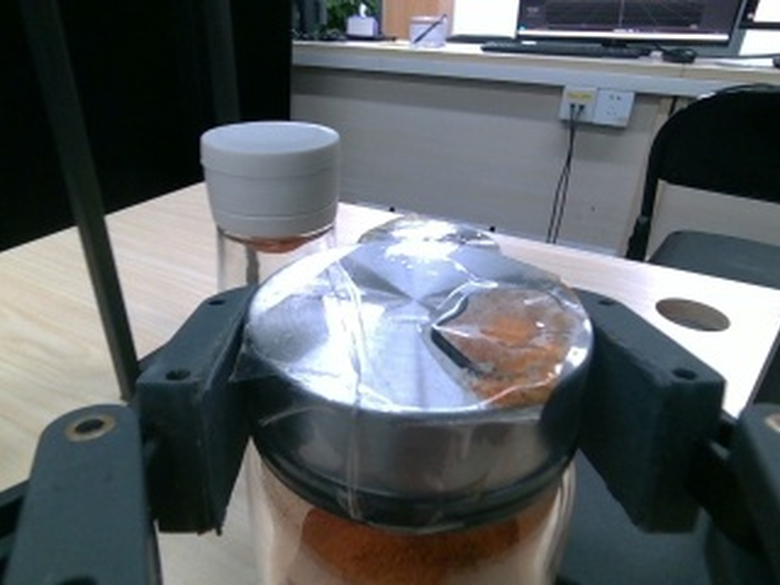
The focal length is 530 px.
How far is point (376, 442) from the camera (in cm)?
6.8
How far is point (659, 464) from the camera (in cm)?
7.3
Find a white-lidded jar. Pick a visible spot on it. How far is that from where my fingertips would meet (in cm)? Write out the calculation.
Where the fingertips would meet: at (401, 324), depth ≈ 11.2 cm
White-lidded jar: at (269, 159), depth ≈ 20.4 cm
Forward = object depth − fingertip depth = 20.4 − 11.2 = 9.2 cm
Right of the fingertips ≈ -4.3 cm
Down from the fingertips ≈ -5.8 cm
Distance = √(forward² + right² + down²) = √(9.2² + (-4.3)² + (-5.8)²) = 11.7 cm
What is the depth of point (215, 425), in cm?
7.4
